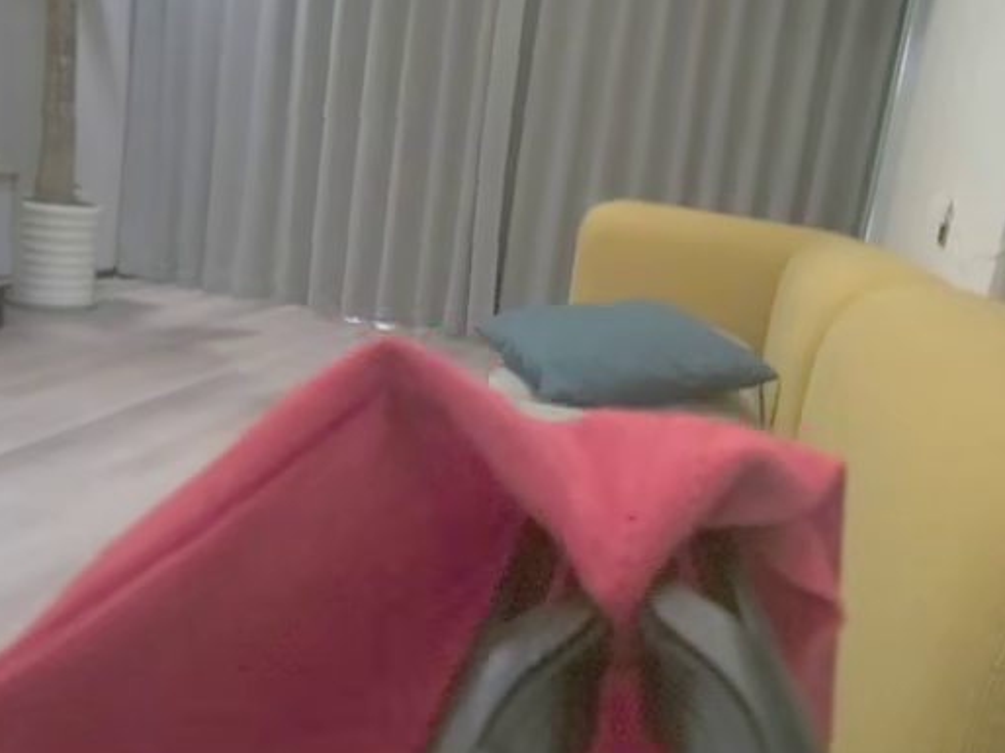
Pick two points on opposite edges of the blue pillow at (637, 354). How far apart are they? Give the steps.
Real span: about 48.8 cm
Edge pixels: (501, 354), (753, 354)
Apparent span = 753 - 501 = 252 px
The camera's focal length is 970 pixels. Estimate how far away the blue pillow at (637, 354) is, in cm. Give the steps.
Depth = focal length * real span / apparent span = 970 * 48.8 / 252 = 187.8 cm
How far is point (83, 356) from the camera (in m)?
2.838
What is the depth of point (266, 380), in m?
2.850
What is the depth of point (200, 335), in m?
3.300
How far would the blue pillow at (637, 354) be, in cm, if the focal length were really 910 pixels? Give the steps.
Depth = focal length * real span / apparent span = 910 * 48.8 / 252 = 176.2 cm
